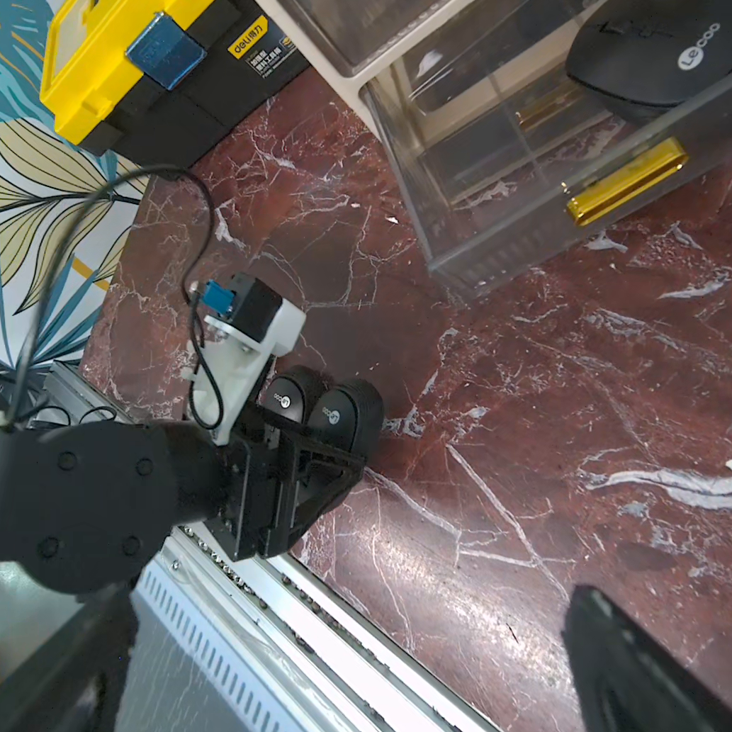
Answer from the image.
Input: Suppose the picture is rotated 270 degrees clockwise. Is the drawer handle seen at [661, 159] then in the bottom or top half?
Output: top
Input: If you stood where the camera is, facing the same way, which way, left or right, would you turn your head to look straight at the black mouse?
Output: right
